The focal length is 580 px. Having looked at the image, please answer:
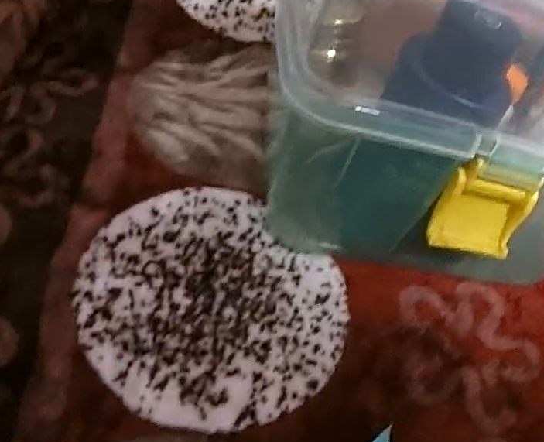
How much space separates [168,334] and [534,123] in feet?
0.69

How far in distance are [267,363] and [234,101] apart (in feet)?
0.65

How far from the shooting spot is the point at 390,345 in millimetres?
313

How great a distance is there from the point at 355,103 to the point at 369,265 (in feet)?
0.42

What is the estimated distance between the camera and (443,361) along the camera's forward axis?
1.034 ft

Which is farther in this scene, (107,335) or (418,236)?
(418,236)

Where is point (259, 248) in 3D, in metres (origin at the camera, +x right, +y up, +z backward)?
(-0.007, -0.016, -0.334)

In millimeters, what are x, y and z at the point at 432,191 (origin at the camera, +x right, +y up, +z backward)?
(81, 16, -285)

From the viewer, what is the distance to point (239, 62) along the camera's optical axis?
17.05 inches

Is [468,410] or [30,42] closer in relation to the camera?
[468,410]

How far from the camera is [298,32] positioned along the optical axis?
25.7 centimetres

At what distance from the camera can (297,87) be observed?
0.815 ft

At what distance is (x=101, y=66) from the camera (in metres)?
0.40

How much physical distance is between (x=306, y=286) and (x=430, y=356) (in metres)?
0.08

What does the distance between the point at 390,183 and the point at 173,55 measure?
0.22m

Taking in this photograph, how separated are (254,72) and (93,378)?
0.26m

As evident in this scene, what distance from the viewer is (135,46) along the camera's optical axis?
420mm

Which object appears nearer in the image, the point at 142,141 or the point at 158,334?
the point at 158,334

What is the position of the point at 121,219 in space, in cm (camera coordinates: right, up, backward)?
(-8.4, 0.2, -32.0)

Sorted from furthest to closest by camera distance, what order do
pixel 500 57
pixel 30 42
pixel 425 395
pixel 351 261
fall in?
1. pixel 30 42
2. pixel 351 261
3. pixel 425 395
4. pixel 500 57

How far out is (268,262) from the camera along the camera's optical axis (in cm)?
33.0

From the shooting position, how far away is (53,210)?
0.32m

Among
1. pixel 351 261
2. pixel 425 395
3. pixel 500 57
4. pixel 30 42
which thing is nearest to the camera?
pixel 500 57
